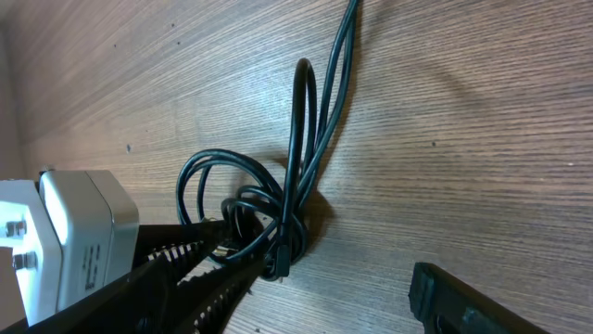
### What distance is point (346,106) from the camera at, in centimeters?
20.8cm

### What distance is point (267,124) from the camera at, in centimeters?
25.1cm

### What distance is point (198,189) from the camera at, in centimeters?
28.9cm

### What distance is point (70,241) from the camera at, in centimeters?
10.5cm

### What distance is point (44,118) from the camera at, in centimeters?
57.5cm

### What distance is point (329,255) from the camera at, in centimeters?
23.0cm

